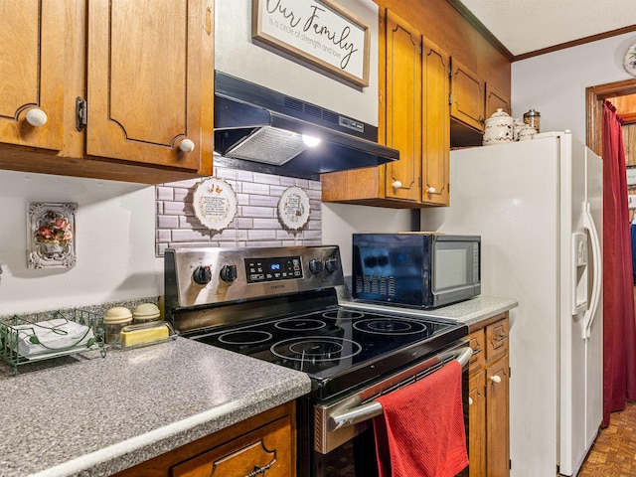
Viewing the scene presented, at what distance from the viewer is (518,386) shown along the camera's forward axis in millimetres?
2164

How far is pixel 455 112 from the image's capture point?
7.97ft

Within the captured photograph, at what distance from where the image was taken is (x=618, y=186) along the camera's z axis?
10.1ft

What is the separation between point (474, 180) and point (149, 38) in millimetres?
1820

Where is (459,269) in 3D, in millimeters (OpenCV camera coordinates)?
(665, 147, 2035)

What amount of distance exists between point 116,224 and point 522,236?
1860 millimetres

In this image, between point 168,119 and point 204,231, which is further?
point 204,231

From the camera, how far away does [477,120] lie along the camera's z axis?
2.66 meters

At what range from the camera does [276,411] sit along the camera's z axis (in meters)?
0.90

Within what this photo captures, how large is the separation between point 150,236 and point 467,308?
1.32 m

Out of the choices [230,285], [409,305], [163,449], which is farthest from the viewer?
[409,305]

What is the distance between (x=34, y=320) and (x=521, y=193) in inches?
82.9

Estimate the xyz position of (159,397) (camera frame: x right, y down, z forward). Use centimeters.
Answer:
(-28, 29, 78)

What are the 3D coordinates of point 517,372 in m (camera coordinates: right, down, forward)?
(1.00, 0.67, 2.17)

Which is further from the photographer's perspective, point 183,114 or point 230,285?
point 230,285

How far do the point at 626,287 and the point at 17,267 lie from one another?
3.58m

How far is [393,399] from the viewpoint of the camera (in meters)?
1.07

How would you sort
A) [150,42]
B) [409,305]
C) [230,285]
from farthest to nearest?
[409,305], [230,285], [150,42]

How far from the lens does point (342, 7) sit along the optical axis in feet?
5.22

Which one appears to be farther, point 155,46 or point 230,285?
point 230,285

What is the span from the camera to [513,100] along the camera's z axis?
3.20 metres

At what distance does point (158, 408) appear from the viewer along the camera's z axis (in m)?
0.73

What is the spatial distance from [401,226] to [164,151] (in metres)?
1.77
